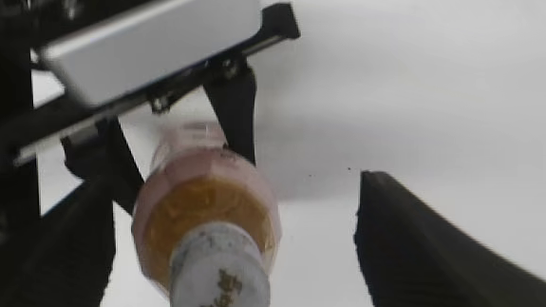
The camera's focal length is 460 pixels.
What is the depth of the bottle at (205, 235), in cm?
17.8
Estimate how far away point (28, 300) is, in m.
0.073
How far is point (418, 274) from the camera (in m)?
0.087
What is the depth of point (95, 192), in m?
0.105
